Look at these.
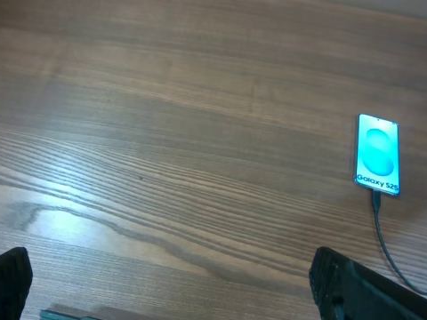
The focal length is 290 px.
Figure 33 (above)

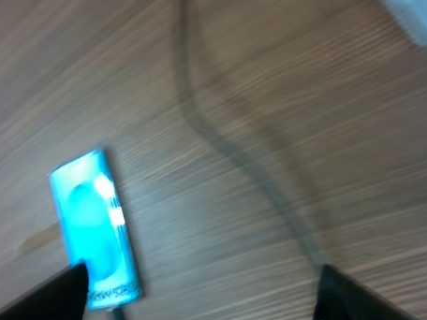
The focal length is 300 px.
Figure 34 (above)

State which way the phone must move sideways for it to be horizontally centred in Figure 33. Left
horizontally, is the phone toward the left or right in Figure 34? Left
